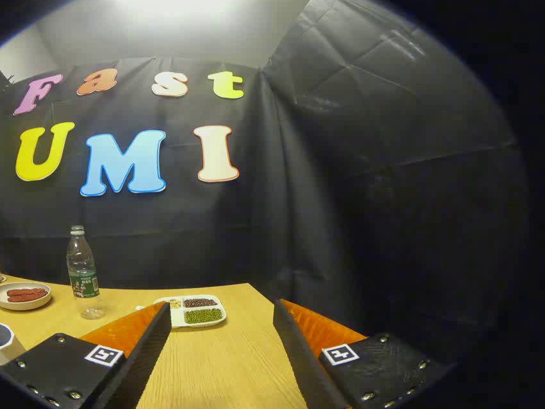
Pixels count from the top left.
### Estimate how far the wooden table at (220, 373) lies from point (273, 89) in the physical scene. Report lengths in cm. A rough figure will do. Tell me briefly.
The direct distance between point (273, 89) and the wooden table at (220, 373) works out to 116 cm.

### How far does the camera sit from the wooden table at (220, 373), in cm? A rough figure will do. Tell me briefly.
From the lens, the wooden table at (220, 373) is about 18 cm away.

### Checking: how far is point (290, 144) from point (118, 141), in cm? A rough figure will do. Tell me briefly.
Measured point to point, point (290, 144) and point (118, 141) are 68 cm apart.

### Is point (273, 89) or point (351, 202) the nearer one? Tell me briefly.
Comparing point (273, 89) with point (351, 202), the nearer to the camera is point (351, 202).

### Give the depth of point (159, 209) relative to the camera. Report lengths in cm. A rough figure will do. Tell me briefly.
Point (159, 209) has a depth from the camera of 67 cm.

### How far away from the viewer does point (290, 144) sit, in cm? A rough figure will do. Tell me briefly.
Relative to the camera, point (290, 144) sits at a depth of 81 cm.

